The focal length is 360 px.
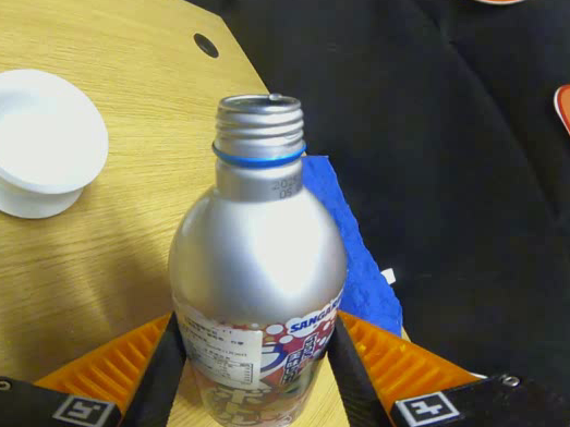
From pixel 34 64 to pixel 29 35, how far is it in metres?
0.053

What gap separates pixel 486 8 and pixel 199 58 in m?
0.450

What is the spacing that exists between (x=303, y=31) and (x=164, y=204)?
437 mm

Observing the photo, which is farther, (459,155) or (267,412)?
(459,155)

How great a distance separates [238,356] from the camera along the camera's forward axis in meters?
0.101

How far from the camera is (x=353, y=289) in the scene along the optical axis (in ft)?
1.415

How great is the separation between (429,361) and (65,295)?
0.661 ft

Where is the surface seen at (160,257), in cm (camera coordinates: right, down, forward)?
(-9.6, 4.1, 26.1)

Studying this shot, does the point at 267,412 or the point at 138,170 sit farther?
the point at 138,170

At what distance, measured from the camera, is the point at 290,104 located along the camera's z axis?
0.085 metres

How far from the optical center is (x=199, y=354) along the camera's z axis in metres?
0.110

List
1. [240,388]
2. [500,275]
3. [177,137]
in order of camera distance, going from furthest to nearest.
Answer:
[500,275] > [177,137] > [240,388]

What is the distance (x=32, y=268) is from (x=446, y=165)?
49.4 cm

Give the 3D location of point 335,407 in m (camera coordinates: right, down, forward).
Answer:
(0.060, 0.248, 0.330)

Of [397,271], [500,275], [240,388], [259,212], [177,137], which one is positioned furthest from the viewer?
[397,271]

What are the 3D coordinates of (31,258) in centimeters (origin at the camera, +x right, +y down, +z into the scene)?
(-15.6, 3.9, 17.6)

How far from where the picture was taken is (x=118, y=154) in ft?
0.910

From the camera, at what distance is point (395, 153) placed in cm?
50.1

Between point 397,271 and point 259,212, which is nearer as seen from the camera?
point 259,212

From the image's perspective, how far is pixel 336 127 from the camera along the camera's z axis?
546mm

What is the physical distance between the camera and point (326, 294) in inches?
3.89

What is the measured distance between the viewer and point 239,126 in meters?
0.081

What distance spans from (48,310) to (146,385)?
4.97 inches
